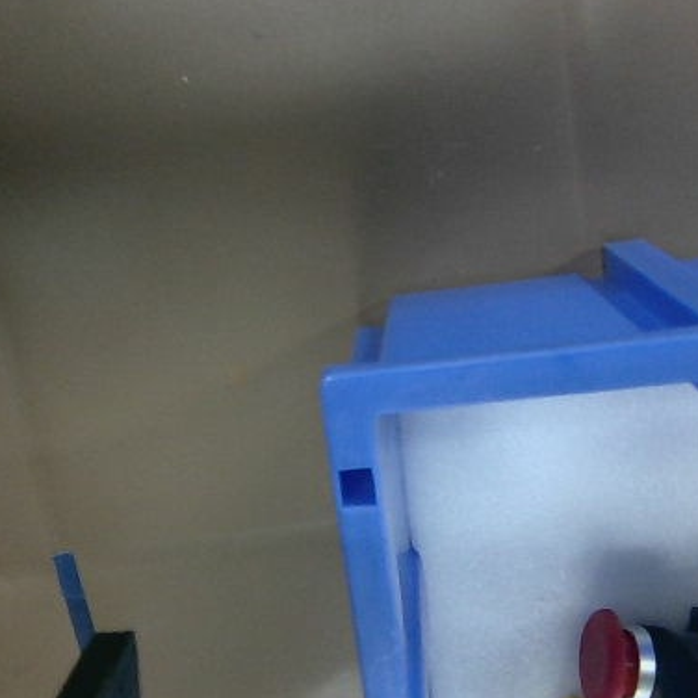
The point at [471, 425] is 1.1 inches above the work surface.
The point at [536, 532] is 1.1 inches above the work surface.
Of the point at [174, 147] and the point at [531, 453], the point at [174, 147] is lower.
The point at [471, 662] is 1.1 inches above the work surface.
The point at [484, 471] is 1.1 inches above the work surface.
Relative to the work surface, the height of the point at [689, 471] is 1.1 inches.
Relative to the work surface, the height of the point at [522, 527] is 1.1 inches.
